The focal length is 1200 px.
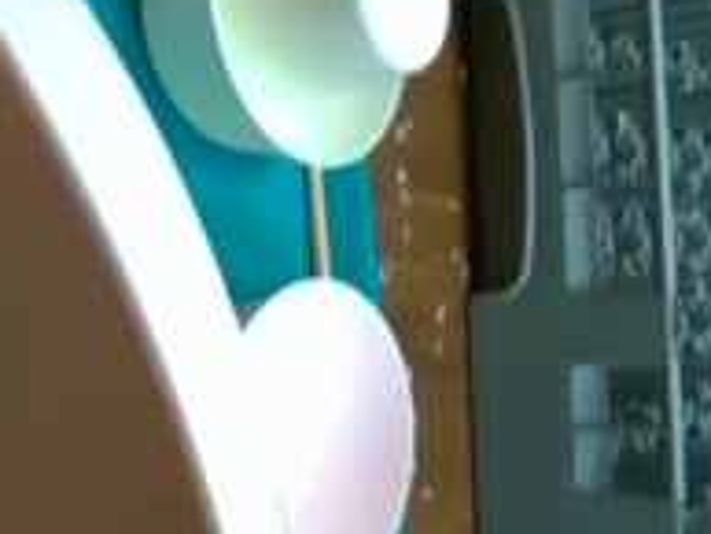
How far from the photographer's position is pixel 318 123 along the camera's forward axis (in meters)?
0.444

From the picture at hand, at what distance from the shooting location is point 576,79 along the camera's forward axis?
58.0 centimetres

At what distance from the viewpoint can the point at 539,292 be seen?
0.592 meters

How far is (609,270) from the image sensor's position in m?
0.574

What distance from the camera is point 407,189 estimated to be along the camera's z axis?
1.877ft

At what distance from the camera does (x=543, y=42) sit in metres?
0.588

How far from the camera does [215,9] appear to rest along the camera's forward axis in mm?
397

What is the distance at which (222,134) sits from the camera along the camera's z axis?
1.417ft

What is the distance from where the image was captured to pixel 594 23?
22.70 inches
